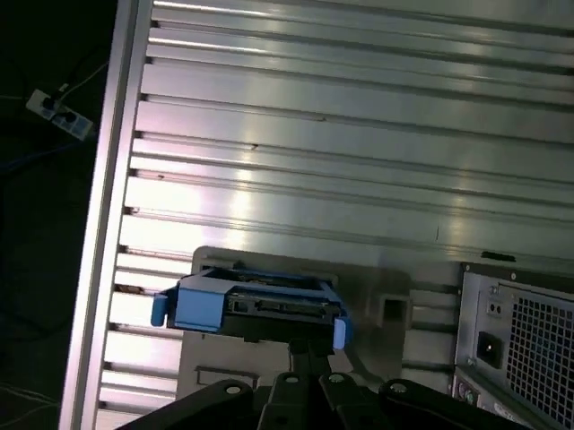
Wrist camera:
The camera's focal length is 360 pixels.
Is the spot at x=379, y=411 farther from the camera than the spot at x=79, y=323, or is it the other way around?
Answer: The spot at x=79, y=323
Guess how far the spot at x=326, y=107 is from the lens. In centimeters, please.
Answer: 36.8 cm
Between the spot at x=127, y=381 and the spot at x=326, y=107, what's the distance in centimeters?
Answer: 34.7 cm
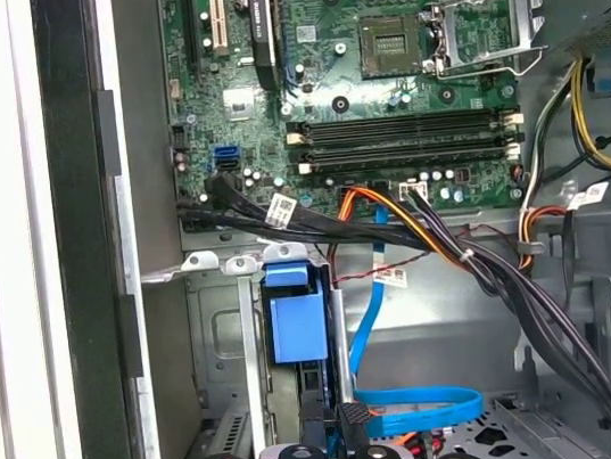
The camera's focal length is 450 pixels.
Is the spot at x=325, y=334 farther from the camera than the spot at x=231, y=188, or is it the other way around?
Answer: The spot at x=231, y=188
Guess how far the spot at x=330, y=9 is from the lens. In centimeters, please.
Answer: 32.3 cm
Between the spot at x=325, y=334 and the spot at x=571, y=414, what's the distance in centimeters?
Answer: 21.1 cm
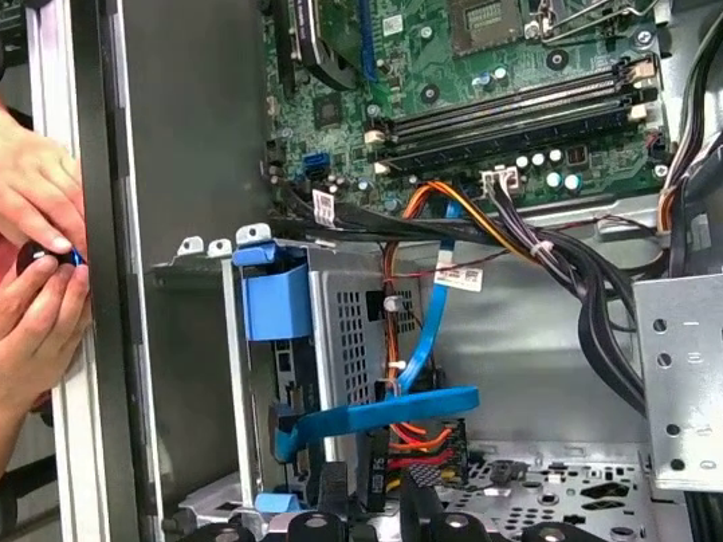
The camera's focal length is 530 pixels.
Is the spot at x=70, y=203 farther from the camera than the spot at x=619, y=71, or is it the other way around?
Answer: The spot at x=70, y=203
Guess how far the spot at x=125, y=429 is from the lens. In centimeters, please.
Answer: 22.8 cm
Between the spot at x=101, y=513 and the spot at x=397, y=318, what's the distance in centimeters?
Answer: 38.4 cm
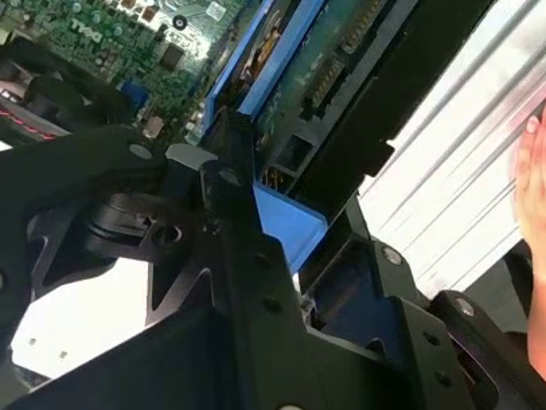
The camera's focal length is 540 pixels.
Is the spot at x=409, y=237 farther from the camera than the spot at x=373, y=406, or is it the other way around?
Answer: The spot at x=409, y=237
Guess how far the spot at x=203, y=288 is from the lens. In centimeters, please.
Answer: 9.1 cm
Between the spot at x=445, y=106 and the spot at x=373, y=406, what's the distance in centimeters?
Answer: 45.2 cm
